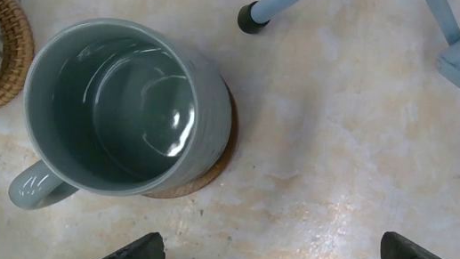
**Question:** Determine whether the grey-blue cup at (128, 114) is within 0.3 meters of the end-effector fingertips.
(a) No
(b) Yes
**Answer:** (b)

